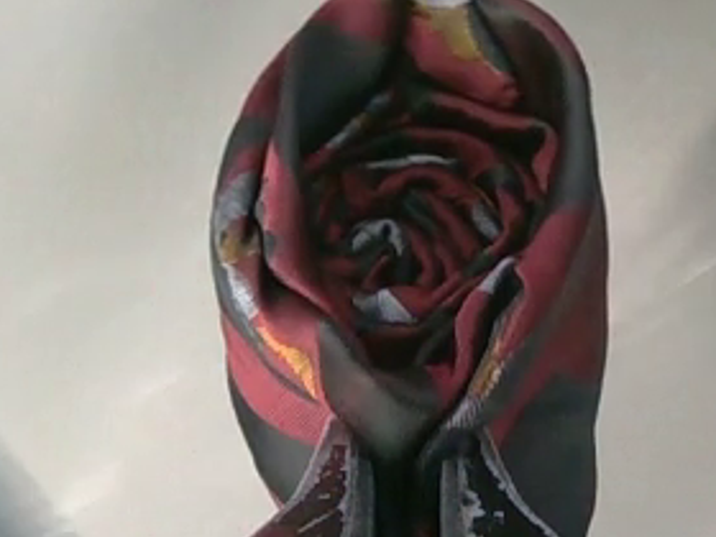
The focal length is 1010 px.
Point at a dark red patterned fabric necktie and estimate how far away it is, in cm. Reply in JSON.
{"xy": [410, 226], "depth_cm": 14.3}
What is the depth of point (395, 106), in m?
0.150
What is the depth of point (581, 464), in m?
0.160
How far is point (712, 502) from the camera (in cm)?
30.1
